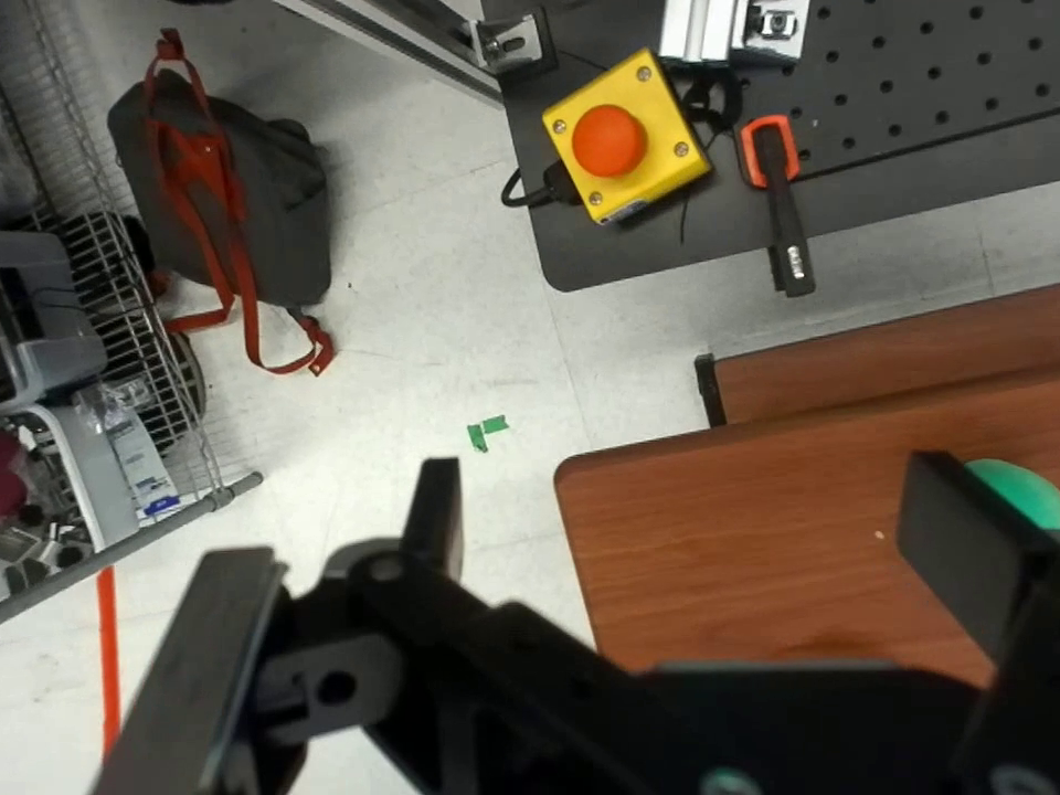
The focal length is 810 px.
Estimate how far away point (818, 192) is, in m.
0.51
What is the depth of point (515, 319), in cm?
134.8
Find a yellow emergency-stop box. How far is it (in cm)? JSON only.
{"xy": [627, 137], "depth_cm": 45.3}
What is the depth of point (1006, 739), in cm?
7.5
